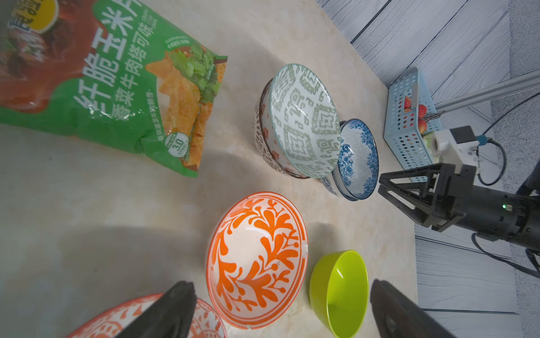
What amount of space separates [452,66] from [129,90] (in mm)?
765

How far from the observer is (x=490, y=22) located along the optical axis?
1.421 ft

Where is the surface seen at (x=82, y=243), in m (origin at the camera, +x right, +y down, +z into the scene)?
(-0.144, 0.046, 0.140)

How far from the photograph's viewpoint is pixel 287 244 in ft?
0.73

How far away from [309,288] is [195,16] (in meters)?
0.36

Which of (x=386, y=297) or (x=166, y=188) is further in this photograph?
(x=166, y=188)

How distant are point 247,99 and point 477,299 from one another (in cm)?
92.5

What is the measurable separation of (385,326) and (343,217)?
302 mm

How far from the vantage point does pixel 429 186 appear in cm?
25.2

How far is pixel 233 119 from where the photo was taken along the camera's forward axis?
23.1cm

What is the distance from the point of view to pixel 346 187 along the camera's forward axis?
0.26 metres

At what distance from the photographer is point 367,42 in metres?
0.47

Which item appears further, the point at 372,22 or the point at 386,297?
the point at 372,22

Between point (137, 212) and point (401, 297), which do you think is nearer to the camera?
point (401, 297)

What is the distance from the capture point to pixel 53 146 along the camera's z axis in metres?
0.14

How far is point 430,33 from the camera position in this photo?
0.46 metres

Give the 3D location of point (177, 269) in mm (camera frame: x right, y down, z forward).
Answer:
(-93, 82, 179)
